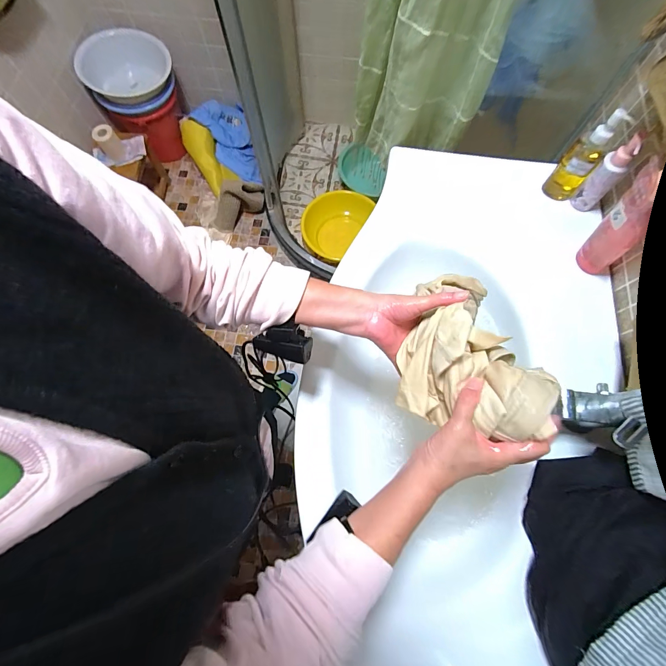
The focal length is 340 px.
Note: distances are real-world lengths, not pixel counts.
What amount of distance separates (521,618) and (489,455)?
342 mm

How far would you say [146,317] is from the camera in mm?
249

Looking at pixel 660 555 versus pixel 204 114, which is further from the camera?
pixel 204 114

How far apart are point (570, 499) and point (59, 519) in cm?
55.6

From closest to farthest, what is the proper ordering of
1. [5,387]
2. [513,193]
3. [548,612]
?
1. [5,387]
2. [548,612]
3. [513,193]

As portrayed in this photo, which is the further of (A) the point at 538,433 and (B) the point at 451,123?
(B) the point at 451,123

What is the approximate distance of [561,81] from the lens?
716mm

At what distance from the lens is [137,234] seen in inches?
10.16

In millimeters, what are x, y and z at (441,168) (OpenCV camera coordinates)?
(237, -359, 736)

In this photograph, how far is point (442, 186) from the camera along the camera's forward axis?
29.79 inches

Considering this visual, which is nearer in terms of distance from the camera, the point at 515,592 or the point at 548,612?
the point at 548,612

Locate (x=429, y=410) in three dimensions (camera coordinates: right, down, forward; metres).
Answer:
(0.110, 0.088, 0.384)

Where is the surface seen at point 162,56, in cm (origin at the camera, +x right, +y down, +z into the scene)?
(-83.1, -134.7, 164.2)

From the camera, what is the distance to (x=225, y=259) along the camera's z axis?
1.232 feet

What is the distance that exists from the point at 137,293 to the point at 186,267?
0.089 metres

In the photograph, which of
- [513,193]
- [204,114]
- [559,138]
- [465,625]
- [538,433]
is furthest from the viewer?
[204,114]

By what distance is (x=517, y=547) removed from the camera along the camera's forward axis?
20.89 inches

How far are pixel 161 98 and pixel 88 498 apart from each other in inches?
80.07

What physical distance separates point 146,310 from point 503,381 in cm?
32.8

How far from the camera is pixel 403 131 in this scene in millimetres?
714

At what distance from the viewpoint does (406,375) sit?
1.283 ft

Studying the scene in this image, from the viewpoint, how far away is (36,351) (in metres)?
0.167

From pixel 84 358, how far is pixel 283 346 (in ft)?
0.740
